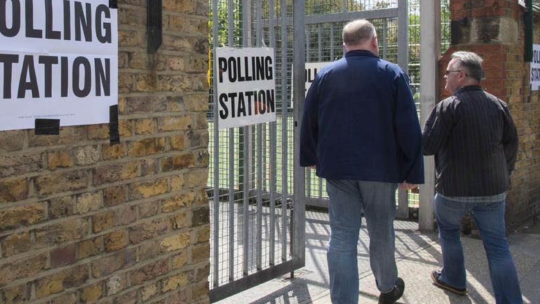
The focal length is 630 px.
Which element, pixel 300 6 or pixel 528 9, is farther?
pixel 528 9

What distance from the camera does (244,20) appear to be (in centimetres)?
428

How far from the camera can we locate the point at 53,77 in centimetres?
261

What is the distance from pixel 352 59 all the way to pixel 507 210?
332cm

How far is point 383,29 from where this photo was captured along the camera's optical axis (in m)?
6.84

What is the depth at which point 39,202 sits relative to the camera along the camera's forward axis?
2.61 metres

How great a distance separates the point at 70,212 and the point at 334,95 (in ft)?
5.97

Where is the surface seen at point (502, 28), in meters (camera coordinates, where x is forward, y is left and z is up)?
(6.14, -2.27, 1.21)

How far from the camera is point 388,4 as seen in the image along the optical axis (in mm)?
6808

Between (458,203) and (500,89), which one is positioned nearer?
(458,203)

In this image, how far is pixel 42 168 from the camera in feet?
8.57

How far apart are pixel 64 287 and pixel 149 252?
51 centimetres

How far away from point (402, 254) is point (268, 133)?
165 cm

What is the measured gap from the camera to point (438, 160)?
173 inches

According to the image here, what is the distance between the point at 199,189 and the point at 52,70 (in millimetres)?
1124

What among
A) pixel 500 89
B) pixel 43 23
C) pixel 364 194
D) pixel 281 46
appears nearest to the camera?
pixel 43 23

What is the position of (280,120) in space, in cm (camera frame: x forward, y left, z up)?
(547, -9, 28)

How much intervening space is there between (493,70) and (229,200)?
3.35 m

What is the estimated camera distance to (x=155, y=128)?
3137 millimetres

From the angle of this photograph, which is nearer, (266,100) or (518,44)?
(266,100)

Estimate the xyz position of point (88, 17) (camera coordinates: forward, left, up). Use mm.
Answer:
(2755, 798, 592)

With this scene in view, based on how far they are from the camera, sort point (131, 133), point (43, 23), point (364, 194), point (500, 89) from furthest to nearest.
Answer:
point (500, 89) > point (364, 194) > point (131, 133) > point (43, 23)

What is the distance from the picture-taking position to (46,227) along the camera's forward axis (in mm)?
2653
